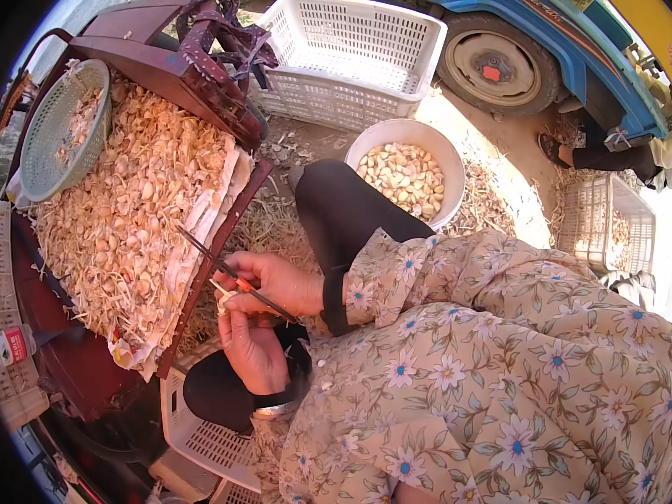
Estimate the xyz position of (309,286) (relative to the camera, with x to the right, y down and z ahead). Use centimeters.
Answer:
(-2.9, 3.7, 28.0)

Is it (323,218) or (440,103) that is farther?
(440,103)

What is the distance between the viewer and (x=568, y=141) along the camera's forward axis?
770 millimetres

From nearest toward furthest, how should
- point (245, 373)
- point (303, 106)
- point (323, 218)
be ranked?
point (245, 373) < point (323, 218) < point (303, 106)

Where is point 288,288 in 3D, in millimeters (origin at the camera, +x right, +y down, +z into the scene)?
(-52, 39, 275)

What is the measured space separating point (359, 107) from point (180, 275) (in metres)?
0.581

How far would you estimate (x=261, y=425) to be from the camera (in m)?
0.258

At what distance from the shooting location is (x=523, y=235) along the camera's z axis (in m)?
0.771

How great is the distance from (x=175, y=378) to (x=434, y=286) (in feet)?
2.141

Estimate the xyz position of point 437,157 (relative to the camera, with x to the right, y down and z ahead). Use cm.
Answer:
(25.3, -24.3, 58.8)

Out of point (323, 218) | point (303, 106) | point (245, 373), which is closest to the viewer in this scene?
point (245, 373)

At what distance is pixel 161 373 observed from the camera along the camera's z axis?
1.359ft

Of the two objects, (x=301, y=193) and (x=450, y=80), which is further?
(x=450, y=80)

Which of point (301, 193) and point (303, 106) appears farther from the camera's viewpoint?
point (303, 106)

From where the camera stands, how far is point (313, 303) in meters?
0.280

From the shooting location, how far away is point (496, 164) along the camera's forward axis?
2.473 feet

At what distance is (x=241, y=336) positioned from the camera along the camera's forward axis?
28.1cm

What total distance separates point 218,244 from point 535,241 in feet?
3.451

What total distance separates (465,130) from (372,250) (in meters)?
0.770

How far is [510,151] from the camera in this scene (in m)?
0.778

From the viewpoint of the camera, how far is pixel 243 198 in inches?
15.57

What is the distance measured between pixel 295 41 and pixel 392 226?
0.924 metres

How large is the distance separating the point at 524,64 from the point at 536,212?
57.3 cm
